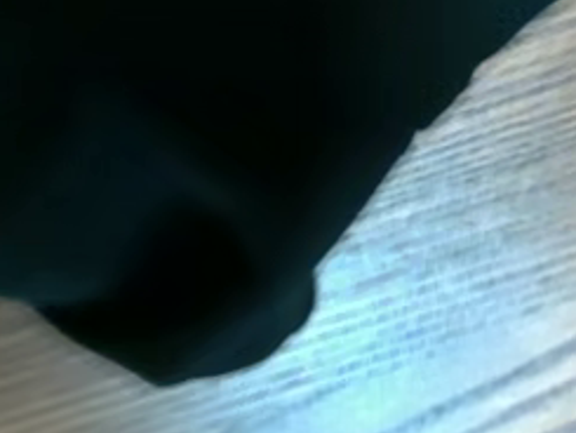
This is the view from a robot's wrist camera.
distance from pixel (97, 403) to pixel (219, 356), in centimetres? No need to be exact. 3
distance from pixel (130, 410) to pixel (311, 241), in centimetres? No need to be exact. 6
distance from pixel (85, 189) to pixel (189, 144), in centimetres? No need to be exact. 2
